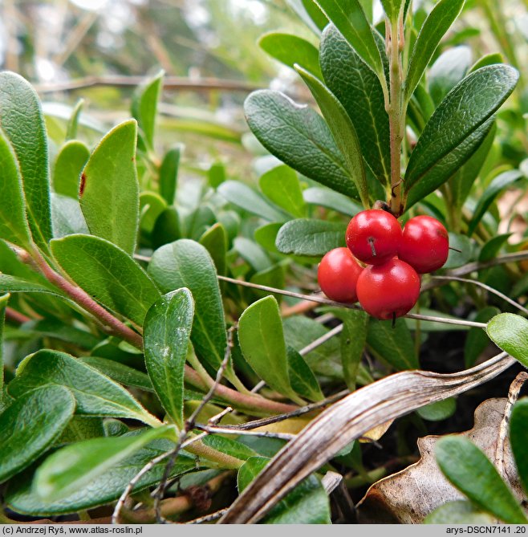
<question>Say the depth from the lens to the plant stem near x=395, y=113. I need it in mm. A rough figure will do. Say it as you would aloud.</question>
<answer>ninety-eight millimetres</answer>
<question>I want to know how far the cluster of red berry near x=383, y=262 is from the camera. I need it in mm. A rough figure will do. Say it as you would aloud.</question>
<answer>ninety-eight millimetres</answer>
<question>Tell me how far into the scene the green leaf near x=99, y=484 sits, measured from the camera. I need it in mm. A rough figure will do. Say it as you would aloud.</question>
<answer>ninety-one millimetres</answer>
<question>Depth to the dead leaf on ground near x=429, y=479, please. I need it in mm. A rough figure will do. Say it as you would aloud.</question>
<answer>one hundred millimetres</answer>
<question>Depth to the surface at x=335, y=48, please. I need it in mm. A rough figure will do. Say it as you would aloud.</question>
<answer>one hundred three millimetres</answer>
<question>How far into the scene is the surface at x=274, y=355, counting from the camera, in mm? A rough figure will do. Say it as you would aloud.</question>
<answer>one hundred eight millimetres</answer>
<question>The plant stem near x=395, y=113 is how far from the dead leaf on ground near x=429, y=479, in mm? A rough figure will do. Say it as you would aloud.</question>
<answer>forty-eight millimetres</answer>
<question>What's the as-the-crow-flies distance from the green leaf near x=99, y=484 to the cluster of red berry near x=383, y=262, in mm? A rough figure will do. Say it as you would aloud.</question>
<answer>forty-four millimetres</answer>
